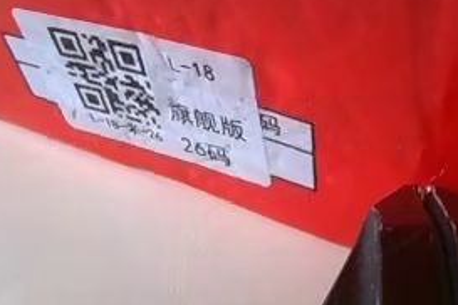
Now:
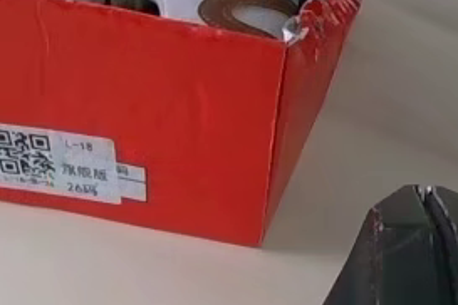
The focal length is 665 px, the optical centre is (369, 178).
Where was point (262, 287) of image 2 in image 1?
out of view
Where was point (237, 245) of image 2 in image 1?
out of view
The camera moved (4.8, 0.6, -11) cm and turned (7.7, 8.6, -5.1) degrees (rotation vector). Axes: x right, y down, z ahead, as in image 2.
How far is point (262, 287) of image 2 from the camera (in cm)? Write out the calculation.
Same point in image 1: out of view, so can't triangulate
Depth ~ 22.4 cm
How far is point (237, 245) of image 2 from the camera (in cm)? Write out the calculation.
Same point in image 1: out of view, so can't triangulate
Depth ~ 23.8 cm
